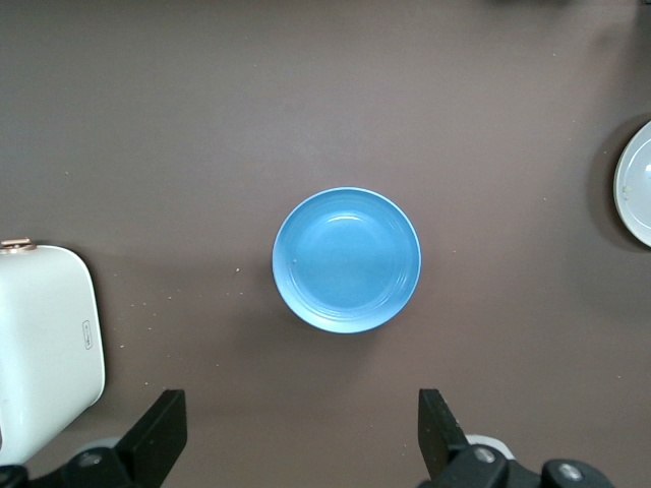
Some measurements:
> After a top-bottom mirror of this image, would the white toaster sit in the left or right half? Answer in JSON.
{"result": "left"}
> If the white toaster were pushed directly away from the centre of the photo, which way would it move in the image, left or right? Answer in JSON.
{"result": "left"}
